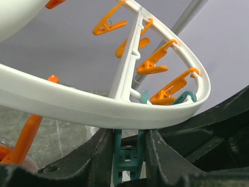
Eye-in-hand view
Please tell me the depth of the teal clothespin @ (x=128, y=157) as seen from the camera. Round it. Answer: 15 centimeters
